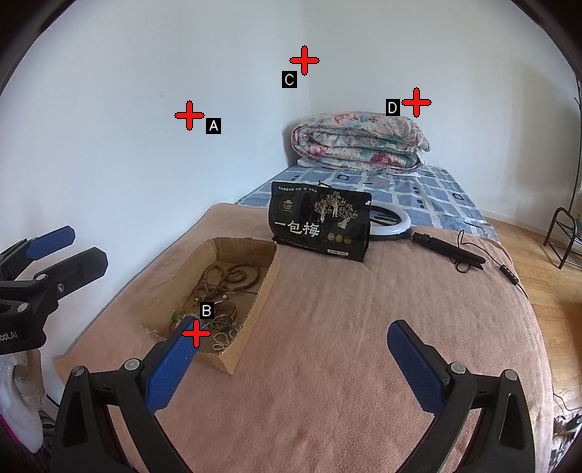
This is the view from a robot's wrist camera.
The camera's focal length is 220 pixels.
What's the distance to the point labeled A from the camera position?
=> 21.2 inches
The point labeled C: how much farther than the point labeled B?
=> 41.4 inches
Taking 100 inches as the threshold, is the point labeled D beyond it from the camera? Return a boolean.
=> false
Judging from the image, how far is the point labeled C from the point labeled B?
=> 69.3 inches
